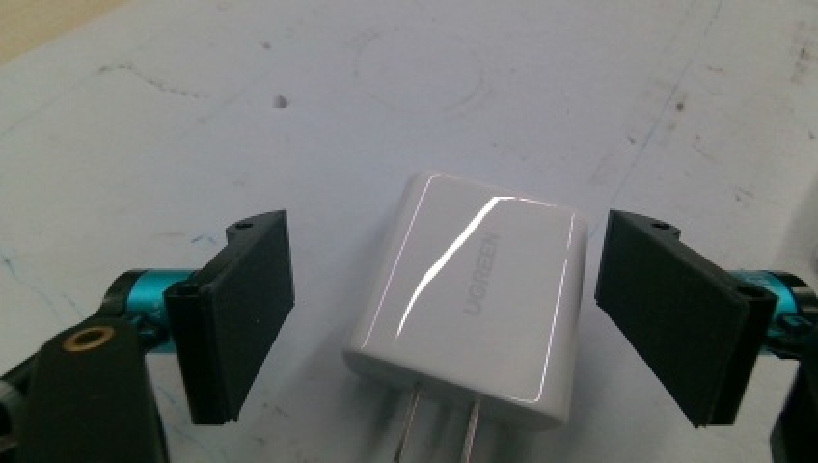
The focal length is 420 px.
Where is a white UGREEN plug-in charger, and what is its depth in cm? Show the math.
Position in the image: (463, 334)
Edges: (363, 311), (575, 332)
Size in pixels = √((575 - 363)² + (332 - 311)²) = 213 px
Physical size ≈ 4.6 cm
Distance from the camera = focal length × physical size / size in pixels = 420 × 4.6 / 213 = 9.1 cm
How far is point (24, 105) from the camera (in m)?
0.145
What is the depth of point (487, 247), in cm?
9.8
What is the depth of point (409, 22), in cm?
17.6
